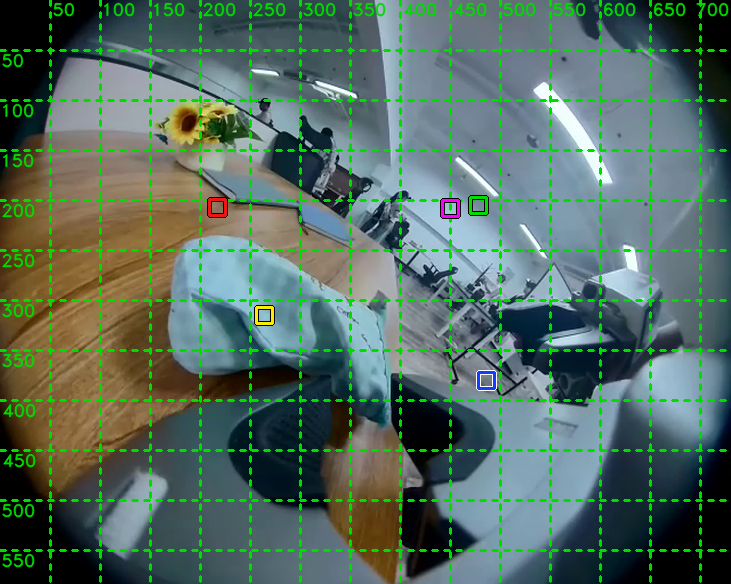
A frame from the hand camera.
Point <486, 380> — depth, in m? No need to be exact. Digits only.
2.3
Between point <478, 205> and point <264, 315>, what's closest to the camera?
point <264, 315>
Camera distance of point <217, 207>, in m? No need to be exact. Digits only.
0.2
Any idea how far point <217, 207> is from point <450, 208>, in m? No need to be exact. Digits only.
5.1
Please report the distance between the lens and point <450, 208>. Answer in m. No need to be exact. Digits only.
4.1
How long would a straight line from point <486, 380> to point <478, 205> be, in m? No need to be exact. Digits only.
4.2
